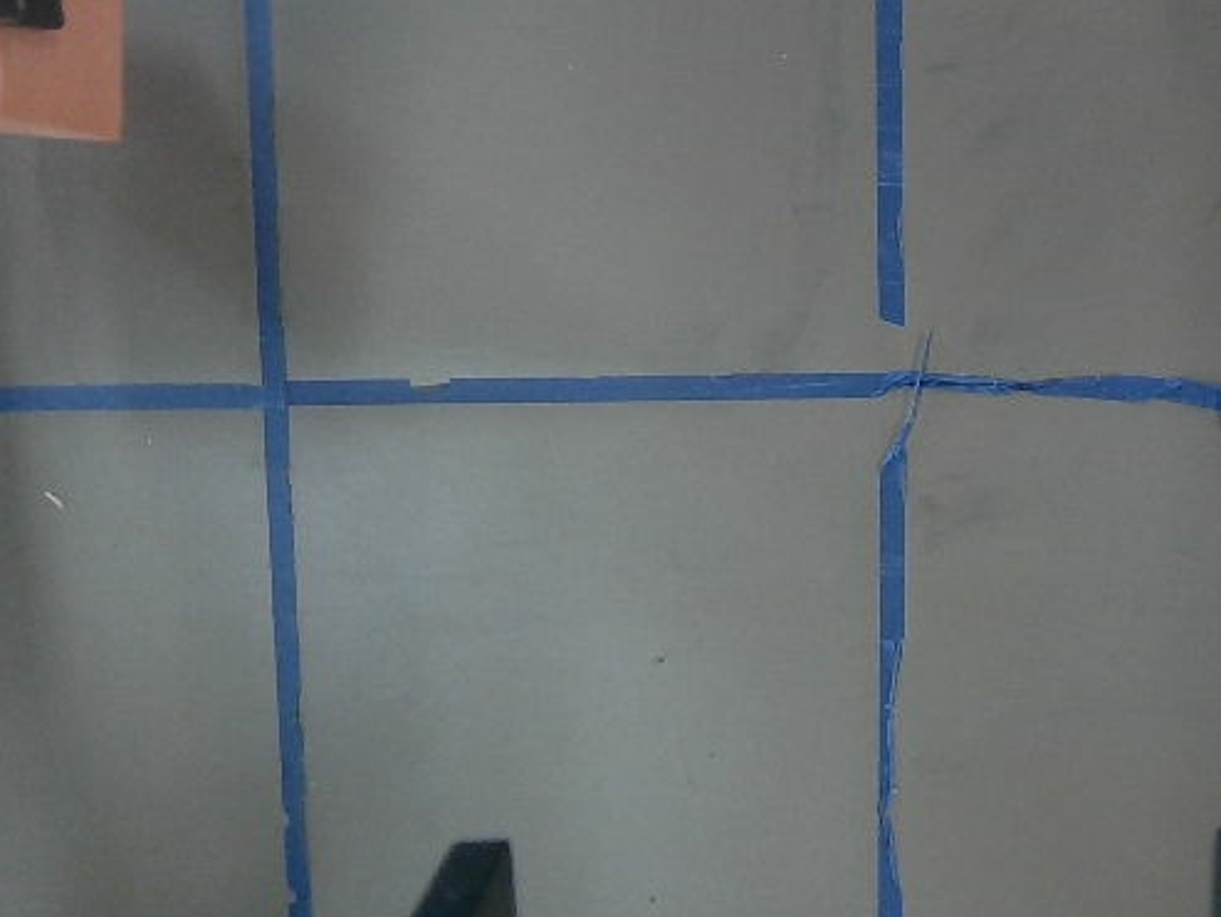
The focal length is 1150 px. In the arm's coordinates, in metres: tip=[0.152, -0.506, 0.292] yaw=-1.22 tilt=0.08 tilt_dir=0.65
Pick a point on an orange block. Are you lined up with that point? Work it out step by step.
Orange block: pixel (43, 80)
Going straight down, the gripper lands at: (827, 573)
Gap right in the image ~ -0.253 m
Gap up in the image ~ 0.179 m
Image right, in the arm's axes = (cos(yaw), sin(yaw)) = (cos(-1.22), sin(-1.22)) = (0.344, -0.939)
Image up, in the arm's axes = (-sin(yaw), cos(yaw)) = (0.939, 0.344)
Move = gap right * image right + gap up * image up = -0.253 * (0.344, -0.939) + 0.179 * (0.939, 0.344) = (0.081, 0.299) m
Target = tip + move = (0.152, -0.506) + (0.081, 0.299) = (0.233, -0.207) m
Length of the move = sqrt(0.081**2 + 0.299**2) = 0.310 m
Lined up (within 0.02 m)? 0.310 >= 0.02, so no
